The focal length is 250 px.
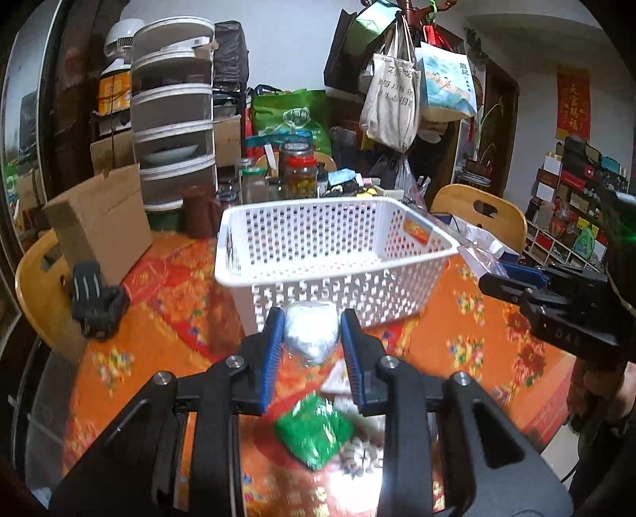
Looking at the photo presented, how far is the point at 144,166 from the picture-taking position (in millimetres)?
496

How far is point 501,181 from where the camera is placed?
2344mm

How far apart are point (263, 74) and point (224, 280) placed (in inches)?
54.28

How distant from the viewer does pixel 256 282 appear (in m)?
0.214

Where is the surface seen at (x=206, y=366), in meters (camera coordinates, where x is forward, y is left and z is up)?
(0.257, 0.129, -0.143)

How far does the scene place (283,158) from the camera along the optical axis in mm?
683

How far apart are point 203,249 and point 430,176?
1084 millimetres

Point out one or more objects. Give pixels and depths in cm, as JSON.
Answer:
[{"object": "green packet", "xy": [313, 433], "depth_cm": 18.5}, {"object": "white basket", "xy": [338, 242], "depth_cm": 45.8}, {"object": "white pouch", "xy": [312, 334], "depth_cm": 10.9}]

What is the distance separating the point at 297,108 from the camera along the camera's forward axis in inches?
39.61

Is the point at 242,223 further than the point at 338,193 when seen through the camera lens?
No

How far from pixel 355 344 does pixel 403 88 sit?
97.3 centimetres

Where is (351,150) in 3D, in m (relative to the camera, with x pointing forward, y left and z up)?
(1.209, -0.210, 0.533)

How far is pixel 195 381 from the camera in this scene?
0.216 ft

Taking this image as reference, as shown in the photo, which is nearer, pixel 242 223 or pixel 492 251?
pixel 242 223

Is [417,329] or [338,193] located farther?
[338,193]

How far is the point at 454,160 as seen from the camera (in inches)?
74.94

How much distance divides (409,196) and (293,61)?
104.1 cm

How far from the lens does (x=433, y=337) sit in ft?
1.005
